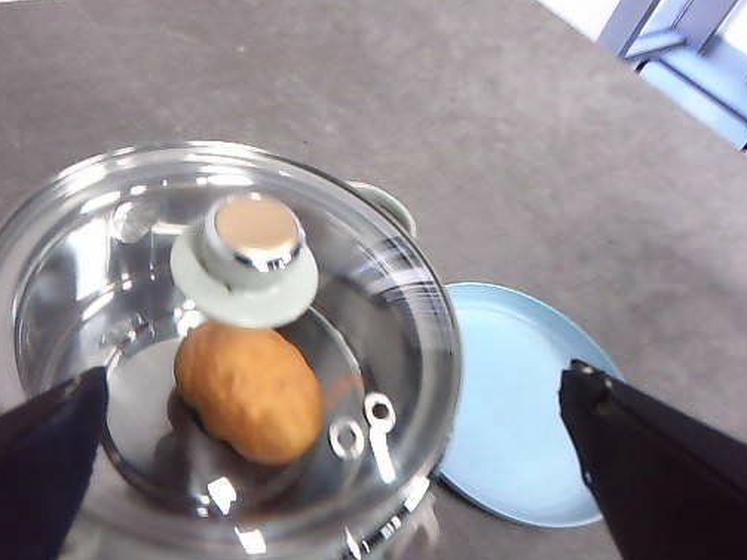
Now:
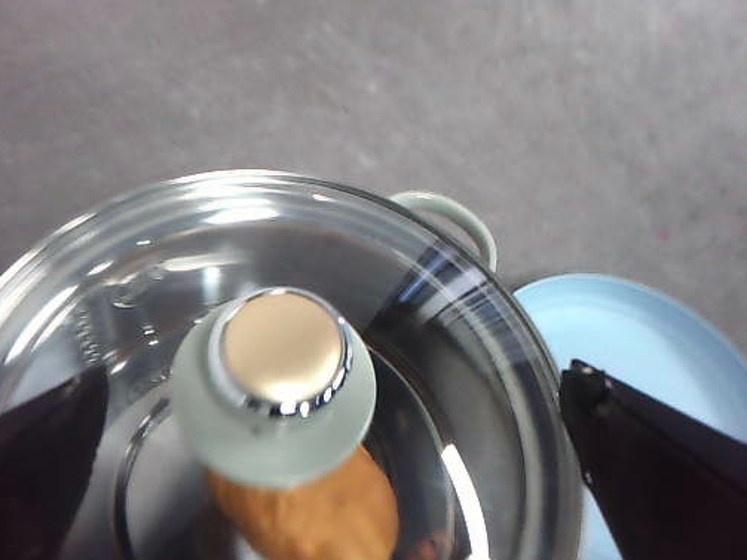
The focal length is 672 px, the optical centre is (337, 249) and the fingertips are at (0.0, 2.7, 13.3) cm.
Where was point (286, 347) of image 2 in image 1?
[258, 232]
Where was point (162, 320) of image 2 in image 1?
[138, 267]
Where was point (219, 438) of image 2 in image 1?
[205, 292]
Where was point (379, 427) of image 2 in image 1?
[312, 356]
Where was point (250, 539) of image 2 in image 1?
[203, 422]
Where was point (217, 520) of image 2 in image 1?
[178, 416]
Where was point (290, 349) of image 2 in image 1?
[261, 233]
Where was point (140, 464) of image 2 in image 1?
[121, 370]
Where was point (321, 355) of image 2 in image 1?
[281, 239]
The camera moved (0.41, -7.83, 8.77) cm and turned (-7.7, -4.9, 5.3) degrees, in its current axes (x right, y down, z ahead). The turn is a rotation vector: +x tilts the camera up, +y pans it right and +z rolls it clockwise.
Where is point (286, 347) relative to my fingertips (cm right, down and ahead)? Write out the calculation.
Same point in image 1: (258, 232)
Lens distortion: small
Without the rotation = (258, 232) rotated by (7.7, 4.9, -5.3) degrees = (310, 146)
Disparity in y = 146 - 347 = -201 px
Pixels from centre = 146 - 249 = -103 px
Depth = (focal length * move down - pixels from centre * move ahead) / disparity = (672 * (-7.83) - (-103) * 8.77) / (-201) = (-5261.76 - (-903.31)) / (-201) = -4358.45 / (-201) = 21.7 cm
Right of the camera = (x - centre x) * depth / focal length = (286 - 337) * 21.7 / 672 = -1.6 cm
Down from the camera = (y - centre y) * depth / focal length = (347 - 249) * 21.7 / 672 = 3.2 cm
From the fingertips = (right, down, depth) - fingertips = (-1.6, 3.2, 21.7) - (0.0, 2.7, 13.3) = (-1.6, 0.5, 8.4) cm
Would closing now pinch that exact spot? no
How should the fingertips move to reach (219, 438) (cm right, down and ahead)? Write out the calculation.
Same point in image 1: (205, 292)
Lens distortion: small
Without the rotation = (205, 292) rotated by (7.7, 4.9, -5.3) degrees = (264, 211)
Disparity in y = 211 - 438 = -227 px
Pixels from centre = 211 - 249 = -38 px
Depth = (focal length * move down - pixels from centre * move ahead) / disparity = (672 * (-7.83) - (-38) * 8.77) / (-227) = (-5261.76 - (-333.26)) / (-227) = -4928.5 / (-227) = 21.7 cm
Right of the camera = (x - centre x) * depth / focal length = (219 - 337) * 21.7 / 672 = -3.8 cm
Down from the camera = (y - centre y) * depth / focal length = (438 - 249) * 21.7 / 672 = 6.1 cm
From the fingertips = (right, down, depth) - fingertips = (-3.8, 6.1, 21.7) - (0.0, 2.7, 13.3) = (-3.8, 3.4, 8.4) cm
Would closing now pinch that exact spot? no
